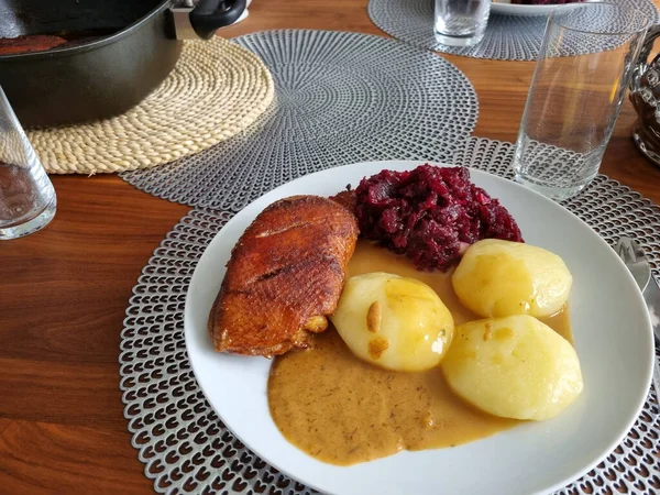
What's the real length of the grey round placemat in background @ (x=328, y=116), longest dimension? Measured end to end, the grey round placemat in background @ (x=328, y=116) is approximately 0.329 metres.
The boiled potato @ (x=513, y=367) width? The boiled potato @ (x=513, y=367) has a width of 0.058 metres.
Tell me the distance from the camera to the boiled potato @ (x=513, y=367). In camera coordinates, the boiled potato @ (x=513, y=367) has a depth of 0.451 metres.
